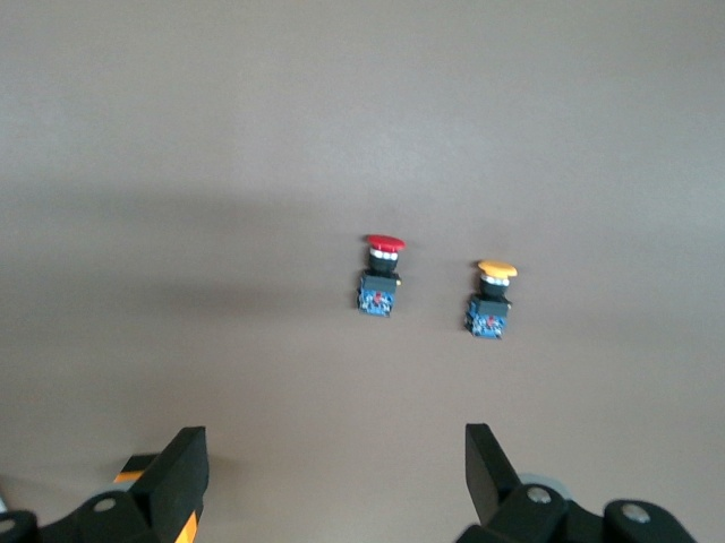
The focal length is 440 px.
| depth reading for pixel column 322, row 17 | 0.397 metres |
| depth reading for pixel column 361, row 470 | 0.505 metres |
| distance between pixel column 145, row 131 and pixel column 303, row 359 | 0.270 metres |
